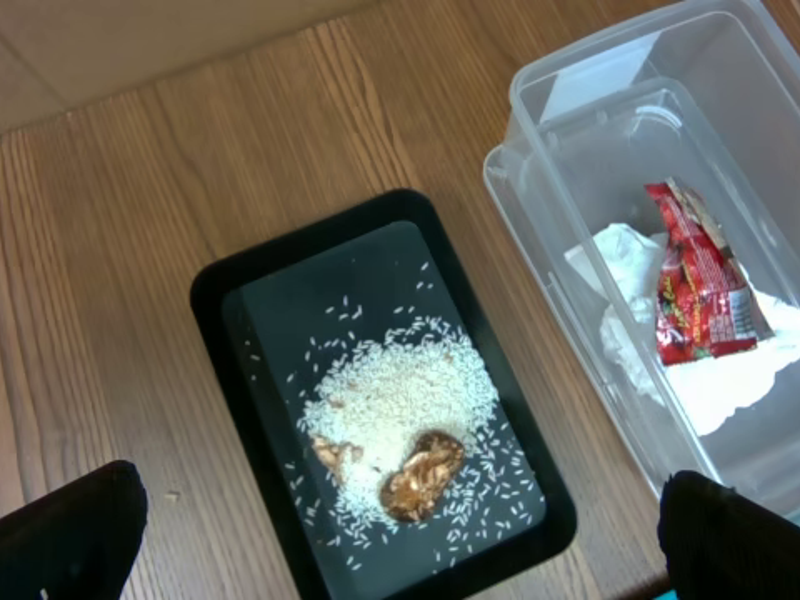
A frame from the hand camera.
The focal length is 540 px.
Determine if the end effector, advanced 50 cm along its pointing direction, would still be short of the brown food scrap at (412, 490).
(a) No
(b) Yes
a
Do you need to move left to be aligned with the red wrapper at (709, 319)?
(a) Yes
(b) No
b
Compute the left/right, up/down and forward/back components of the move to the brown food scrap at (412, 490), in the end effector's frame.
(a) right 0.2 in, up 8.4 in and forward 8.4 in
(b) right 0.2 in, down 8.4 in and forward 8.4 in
b
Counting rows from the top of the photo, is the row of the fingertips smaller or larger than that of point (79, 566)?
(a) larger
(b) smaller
b
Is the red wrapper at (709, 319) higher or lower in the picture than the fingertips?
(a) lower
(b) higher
b
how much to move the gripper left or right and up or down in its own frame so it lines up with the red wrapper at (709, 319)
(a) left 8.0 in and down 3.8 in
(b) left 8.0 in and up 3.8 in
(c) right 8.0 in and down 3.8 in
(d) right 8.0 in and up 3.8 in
c
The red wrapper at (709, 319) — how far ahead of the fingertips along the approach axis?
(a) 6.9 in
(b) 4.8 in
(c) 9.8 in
c
